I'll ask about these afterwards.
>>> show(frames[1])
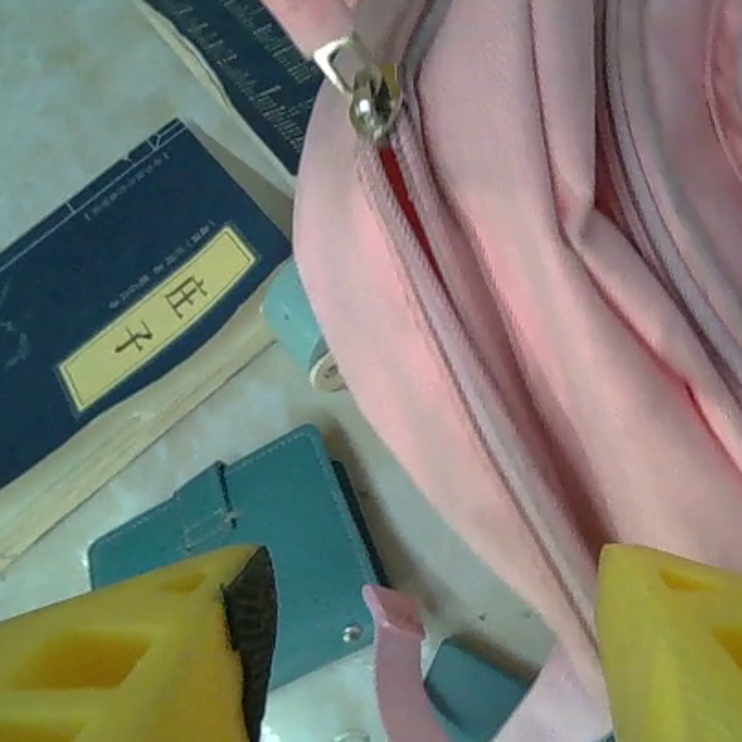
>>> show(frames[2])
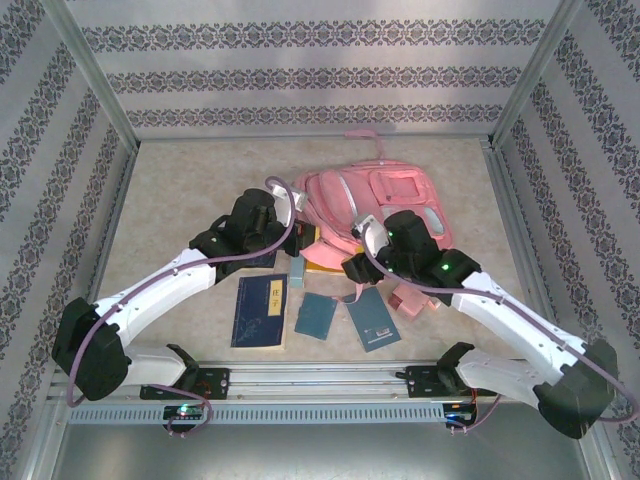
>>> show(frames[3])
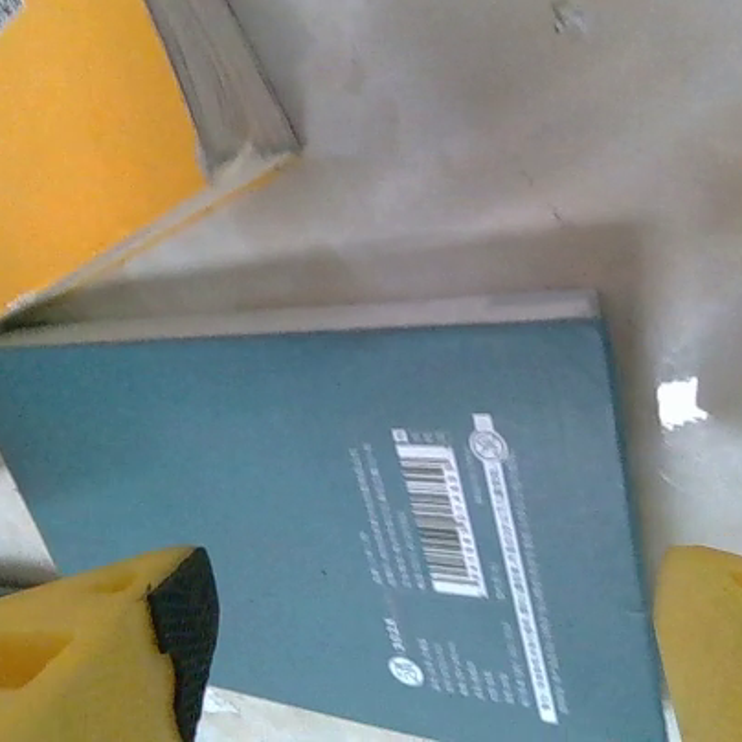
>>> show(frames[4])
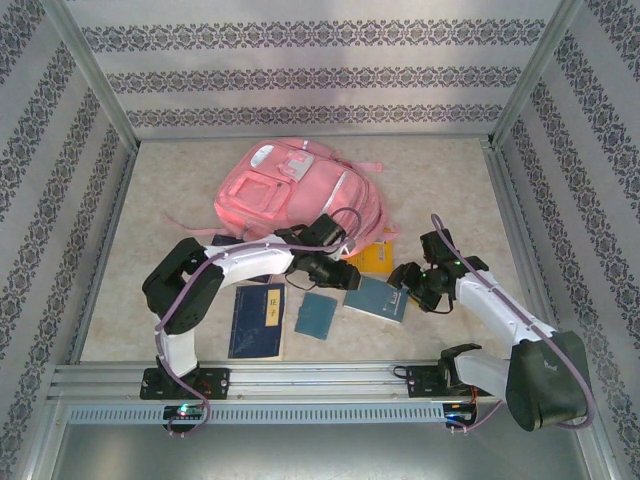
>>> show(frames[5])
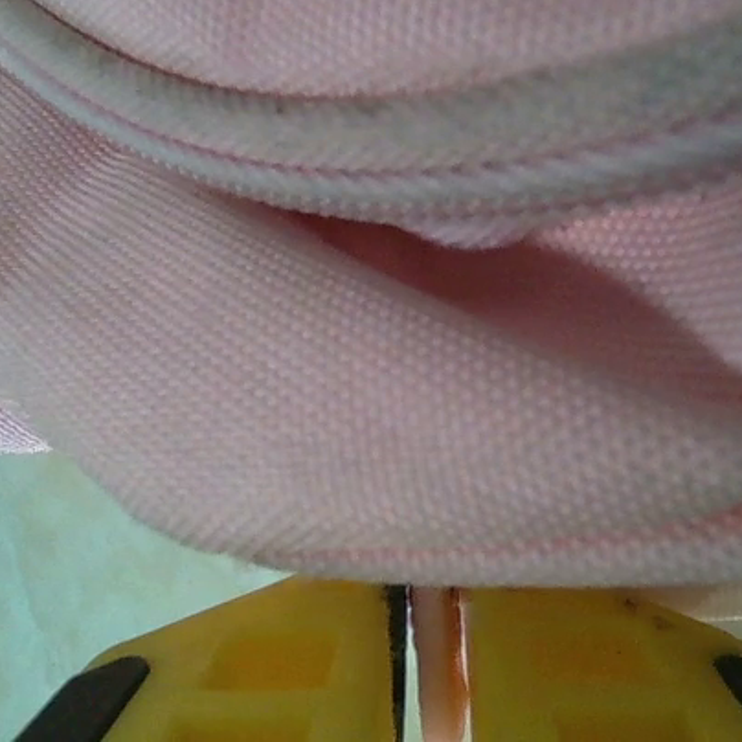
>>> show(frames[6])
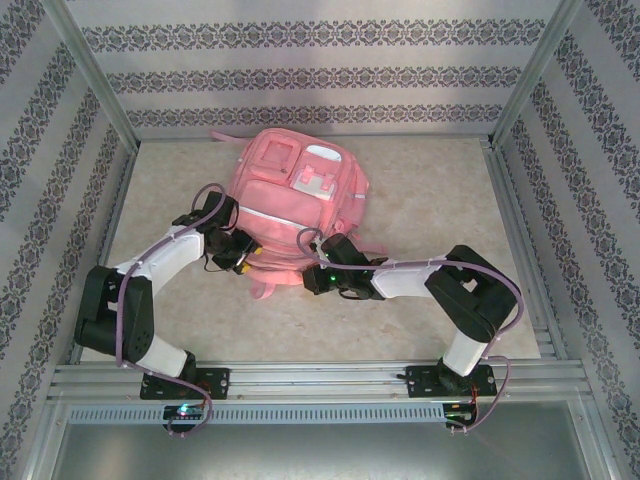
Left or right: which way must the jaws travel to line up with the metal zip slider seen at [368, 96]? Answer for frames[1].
Left.
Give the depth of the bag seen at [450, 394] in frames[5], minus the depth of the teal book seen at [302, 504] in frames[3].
-76 mm.
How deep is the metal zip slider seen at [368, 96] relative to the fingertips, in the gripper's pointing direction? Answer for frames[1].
60 mm.
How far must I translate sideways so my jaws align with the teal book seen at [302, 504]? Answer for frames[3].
Left by 24 mm.
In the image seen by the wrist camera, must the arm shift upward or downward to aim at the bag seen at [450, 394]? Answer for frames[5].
Up.
